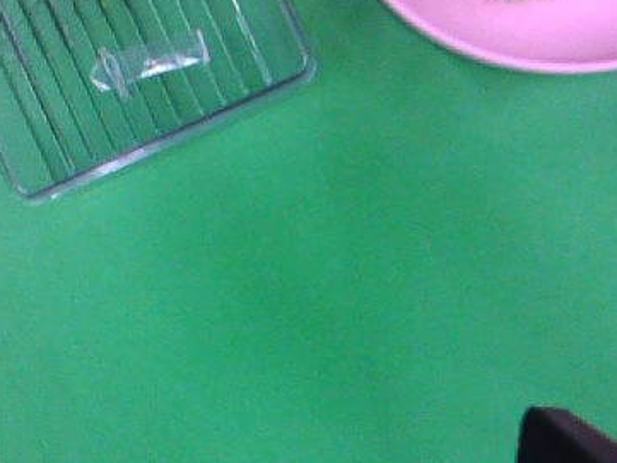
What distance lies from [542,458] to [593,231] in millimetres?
290

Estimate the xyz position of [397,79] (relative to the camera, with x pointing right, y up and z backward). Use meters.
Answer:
(0.040, 0.069, -0.387)

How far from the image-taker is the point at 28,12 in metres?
0.384

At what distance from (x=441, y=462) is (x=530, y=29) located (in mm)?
193

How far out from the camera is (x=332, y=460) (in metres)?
0.376

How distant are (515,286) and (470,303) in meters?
0.021

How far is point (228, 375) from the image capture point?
37.7 centimetres

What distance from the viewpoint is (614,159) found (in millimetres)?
387

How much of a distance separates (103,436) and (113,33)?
18.4 centimetres

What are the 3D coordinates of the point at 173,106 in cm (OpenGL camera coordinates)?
(-6.2, 5.7, -38.3)

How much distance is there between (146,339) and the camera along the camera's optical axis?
37.7cm

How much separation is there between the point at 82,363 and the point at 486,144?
0.207 metres

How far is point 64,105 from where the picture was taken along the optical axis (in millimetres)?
381

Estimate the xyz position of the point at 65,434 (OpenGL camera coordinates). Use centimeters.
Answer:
(-11.0, -9.2, -37.4)

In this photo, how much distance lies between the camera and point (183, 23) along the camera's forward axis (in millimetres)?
385

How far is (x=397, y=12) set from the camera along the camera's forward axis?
1.276ft

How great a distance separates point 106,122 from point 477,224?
0.174 meters

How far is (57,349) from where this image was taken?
376mm
